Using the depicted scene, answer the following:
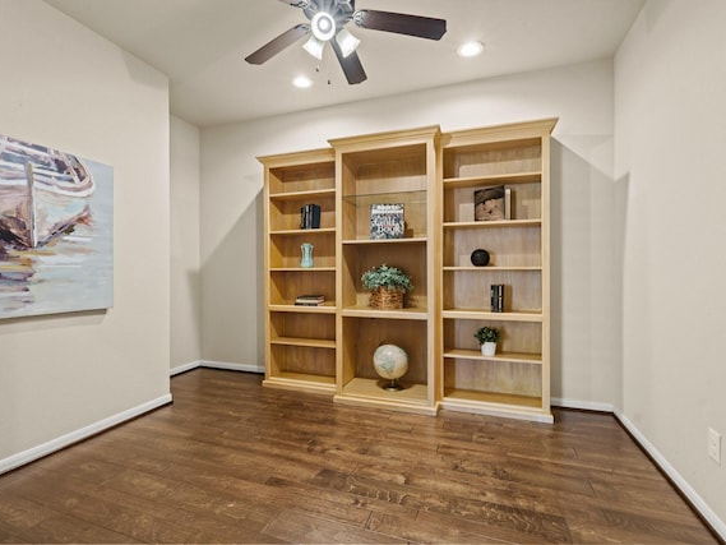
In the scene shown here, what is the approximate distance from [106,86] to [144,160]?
53cm

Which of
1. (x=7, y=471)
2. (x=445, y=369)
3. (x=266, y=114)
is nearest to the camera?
(x=7, y=471)

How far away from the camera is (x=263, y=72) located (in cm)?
306

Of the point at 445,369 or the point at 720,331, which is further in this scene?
the point at 445,369

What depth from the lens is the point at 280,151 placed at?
391 centimetres

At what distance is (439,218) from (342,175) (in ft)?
3.03

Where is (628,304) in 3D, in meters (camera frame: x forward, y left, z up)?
(2.67, -1.90, -0.23)

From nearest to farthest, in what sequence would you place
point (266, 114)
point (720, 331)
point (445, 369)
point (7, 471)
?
point (720, 331) < point (7, 471) < point (445, 369) < point (266, 114)

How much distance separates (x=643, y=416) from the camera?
93.0 inches

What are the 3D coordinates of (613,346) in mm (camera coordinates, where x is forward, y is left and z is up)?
(2894, -1946, -575)

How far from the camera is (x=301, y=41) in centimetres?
267

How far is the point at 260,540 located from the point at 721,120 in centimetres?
262

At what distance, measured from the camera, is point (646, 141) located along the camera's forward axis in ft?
7.61

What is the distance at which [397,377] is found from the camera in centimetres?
313

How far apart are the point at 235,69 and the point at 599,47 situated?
2816 millimetres

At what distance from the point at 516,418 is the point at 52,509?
9.30 ft

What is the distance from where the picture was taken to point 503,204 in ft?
9.73

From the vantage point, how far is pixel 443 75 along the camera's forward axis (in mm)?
3149

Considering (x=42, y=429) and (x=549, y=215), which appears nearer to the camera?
(x=42, y=429)

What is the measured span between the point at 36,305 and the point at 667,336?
3.60m

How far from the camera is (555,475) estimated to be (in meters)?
2.03

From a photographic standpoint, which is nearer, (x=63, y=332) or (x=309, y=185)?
(x=63, y=332)

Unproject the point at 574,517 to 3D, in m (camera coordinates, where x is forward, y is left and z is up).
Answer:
(1.68, -0.96, -1.11)
